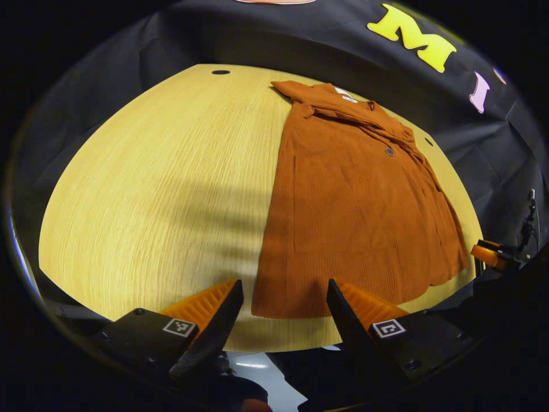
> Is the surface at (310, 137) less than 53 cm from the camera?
Yes
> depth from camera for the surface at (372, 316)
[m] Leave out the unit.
0.078
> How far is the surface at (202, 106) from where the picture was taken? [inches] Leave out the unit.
11.0
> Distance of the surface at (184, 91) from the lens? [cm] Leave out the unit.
31.0
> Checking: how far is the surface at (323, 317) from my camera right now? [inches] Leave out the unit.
5.6
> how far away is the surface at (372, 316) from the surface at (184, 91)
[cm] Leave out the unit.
52.0
